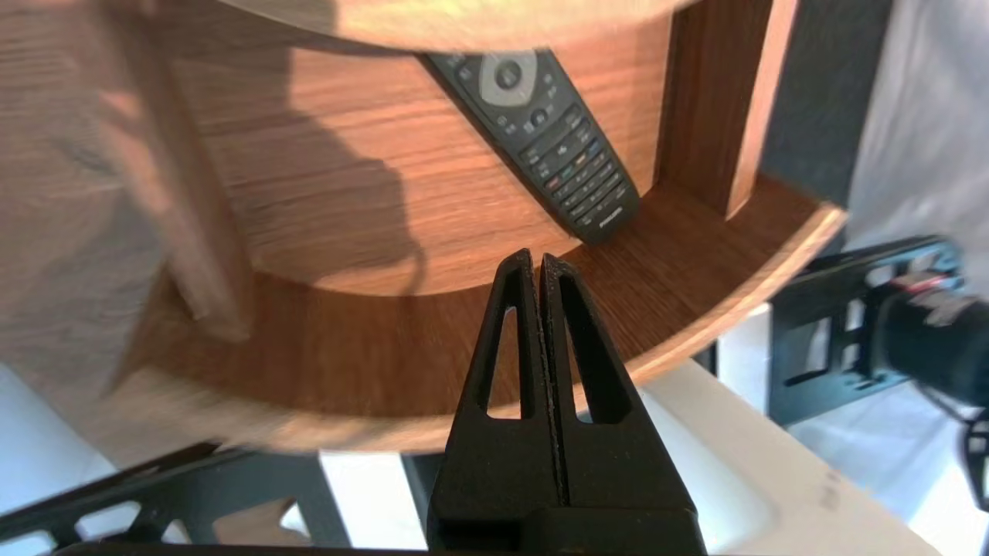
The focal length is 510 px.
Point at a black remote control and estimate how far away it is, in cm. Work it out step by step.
Position in the image: (513, 87)
Edges: (503, 158), (578, 95)
Apparent size = √((578 - 503)² + (158 - 95)²) = 98 px
Real size ≈ 5.0 cm
Distance from the camera = focal length × real size / apparent size = 510 × 5.0 / 98 = 26.0 cm
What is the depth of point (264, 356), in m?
0.223
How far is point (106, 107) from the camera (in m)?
0.158
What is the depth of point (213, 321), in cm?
21.1
